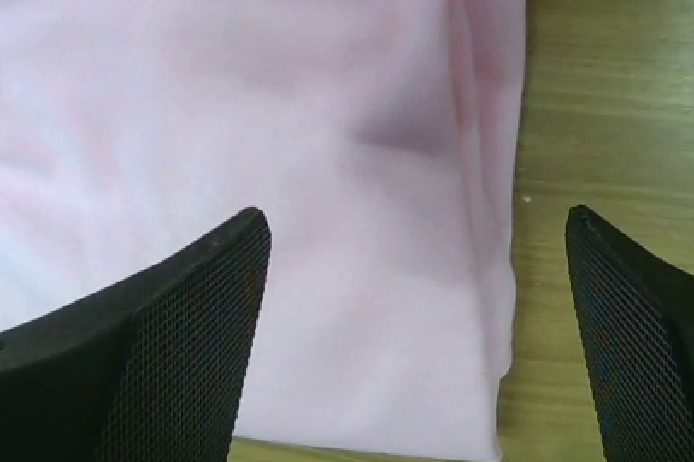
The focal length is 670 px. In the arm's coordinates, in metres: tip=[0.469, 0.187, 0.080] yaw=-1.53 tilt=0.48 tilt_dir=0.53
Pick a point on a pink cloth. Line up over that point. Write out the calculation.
Pink cloth: at (164, 26)
Spot straight below the gripper: (444, 156)
Error right in the picture ≈ -0.077 m
Error up in the picture ≈ 0.030 m
Picture right, in the arm's axes = (cos(yaw), sin(yaw)) = (cos(-1.53), sin(-1.53)) = (0.041, -0.999)
Picture up, in the arm's axes = (-sin(yaw), cos(yaw)) = (0.999, 0.041)
Move = error right × picture right + error up × picture up = -0.077 × (0.041, -0.999) + 0.030 × (0.999, 0.041) = (0.027, 0.078) m
Goal = tip + move = (0.469, 0.187) + (0.027, 0.078) = (0.496, 0.265) m
Distance to move = √(0.027² + 0.078²) = 0.083 m
Lined up already (within 0.02 m)? 0.083 ≥ 0.02, so no
